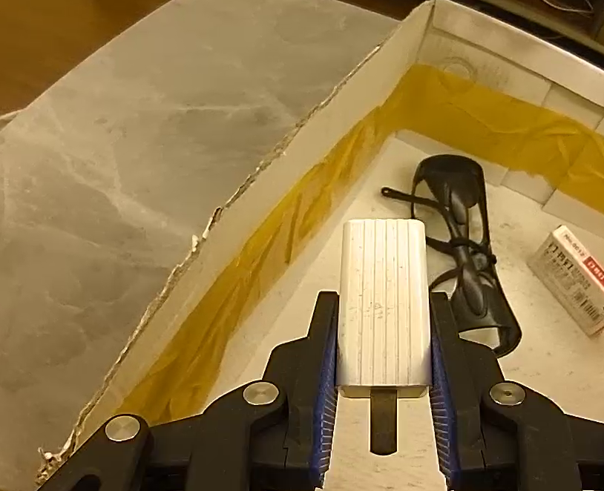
I want to know how far pixel (x=463, y=42) is from the camera. In millimeters, please. Answer in JSON. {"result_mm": 254}
I want to know how far pixel (x=443, y=321) is from the camera. In millimeters, please. Answer in JSON. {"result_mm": 101}
I want to know how far pixel (x=549, y=338) is from the camera. In millimeters, please. Answer in JSON. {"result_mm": 251}
I want to know how far pixel (x=130, y=303) is from the camera. In millimeters, please. Answer in JSON. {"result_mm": 251}
I want to know how far pixel (x=160, y=373) is from the camera. In millimeters, please. Answer in JSON. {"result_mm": 145}
I want to know how far pixel (x=524, y=382) is from the camera. In millimeters, please. Answer in JSON. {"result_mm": 235}
Report the depth value at pixel (x=440, y=393). In millimeters, please. Answer in JSON. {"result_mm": 85}
